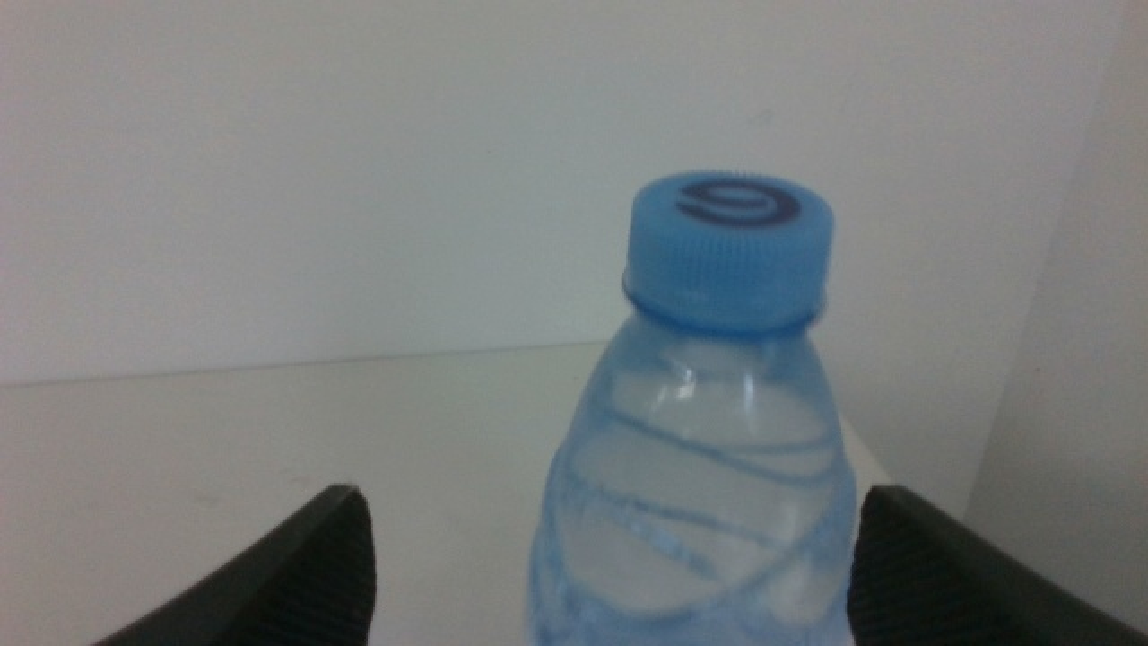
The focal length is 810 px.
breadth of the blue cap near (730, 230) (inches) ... 3.9
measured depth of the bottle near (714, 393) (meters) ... 0.377
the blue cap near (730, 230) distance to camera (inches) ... 15.2
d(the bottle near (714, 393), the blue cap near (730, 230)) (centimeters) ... 7.8
